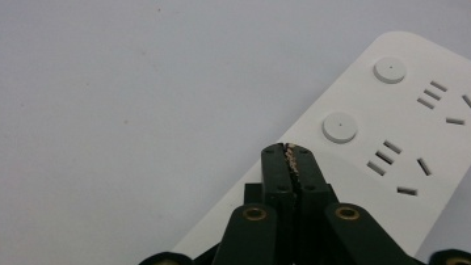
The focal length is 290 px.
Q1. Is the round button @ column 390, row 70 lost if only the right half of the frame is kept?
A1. No

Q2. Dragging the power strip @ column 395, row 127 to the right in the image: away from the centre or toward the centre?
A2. Away from the centre

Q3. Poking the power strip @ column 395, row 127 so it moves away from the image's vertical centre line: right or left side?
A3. Left

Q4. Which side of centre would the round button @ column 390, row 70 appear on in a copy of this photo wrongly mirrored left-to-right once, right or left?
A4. Left

